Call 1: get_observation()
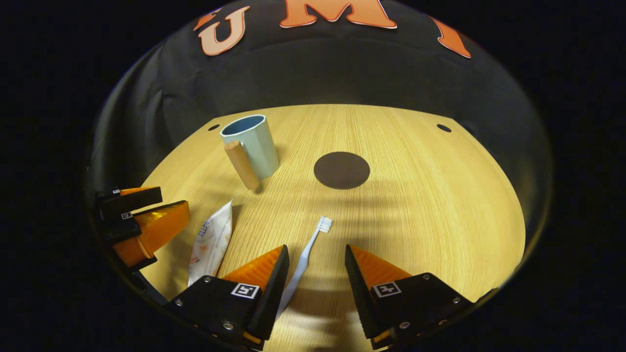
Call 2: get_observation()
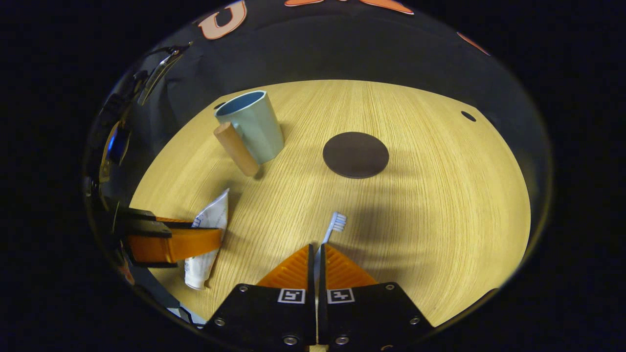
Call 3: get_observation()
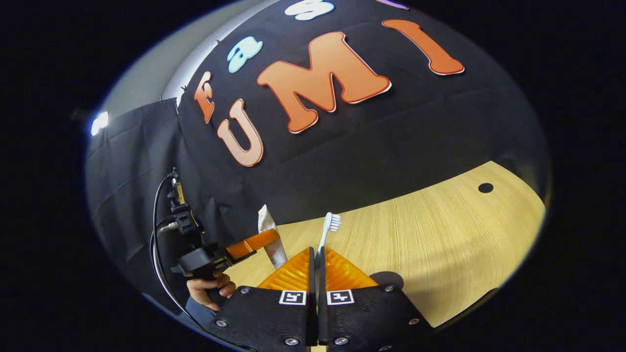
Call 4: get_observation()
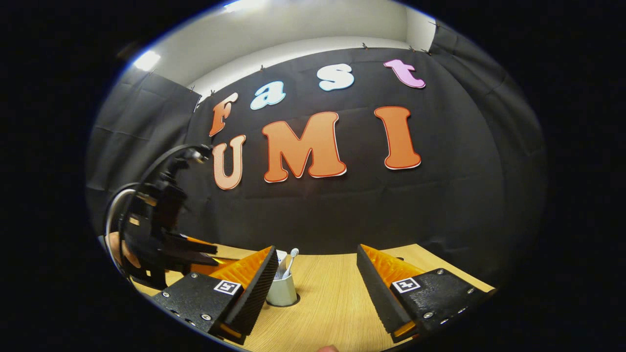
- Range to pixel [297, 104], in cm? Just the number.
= 66.4
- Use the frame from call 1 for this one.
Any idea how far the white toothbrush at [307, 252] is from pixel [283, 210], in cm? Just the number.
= 7.1
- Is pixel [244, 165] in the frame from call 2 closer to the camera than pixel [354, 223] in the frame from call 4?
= yes
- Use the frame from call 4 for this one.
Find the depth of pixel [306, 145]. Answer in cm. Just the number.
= 62.5
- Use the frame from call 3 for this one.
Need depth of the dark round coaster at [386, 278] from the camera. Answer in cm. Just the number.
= 21.8
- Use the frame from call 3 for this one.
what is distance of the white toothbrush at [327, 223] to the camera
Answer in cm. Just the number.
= 15.3
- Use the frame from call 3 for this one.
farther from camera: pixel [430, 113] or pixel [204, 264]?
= pixel [430, 113]
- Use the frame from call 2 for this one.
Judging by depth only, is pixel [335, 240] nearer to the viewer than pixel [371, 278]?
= no
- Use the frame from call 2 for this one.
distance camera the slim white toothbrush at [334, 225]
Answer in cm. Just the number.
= 14.7
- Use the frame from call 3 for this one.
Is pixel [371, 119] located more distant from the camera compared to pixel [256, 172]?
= no
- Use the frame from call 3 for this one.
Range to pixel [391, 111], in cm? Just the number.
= 36.1
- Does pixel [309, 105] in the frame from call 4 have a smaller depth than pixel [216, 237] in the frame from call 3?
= yes
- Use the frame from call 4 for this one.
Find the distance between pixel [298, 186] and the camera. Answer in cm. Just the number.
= 64.0
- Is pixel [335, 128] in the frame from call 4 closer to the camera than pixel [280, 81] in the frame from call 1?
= no
